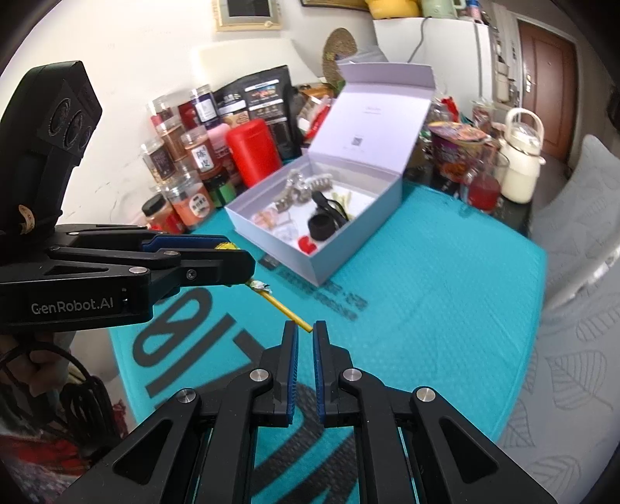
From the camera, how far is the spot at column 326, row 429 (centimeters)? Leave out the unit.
19.9
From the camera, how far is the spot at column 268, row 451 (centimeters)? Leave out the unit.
19.2
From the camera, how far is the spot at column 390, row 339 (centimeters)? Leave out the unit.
24.9
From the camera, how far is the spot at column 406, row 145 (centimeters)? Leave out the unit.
35.2
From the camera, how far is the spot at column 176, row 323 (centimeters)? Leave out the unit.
33.1
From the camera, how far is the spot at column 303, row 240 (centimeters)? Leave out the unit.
33.4
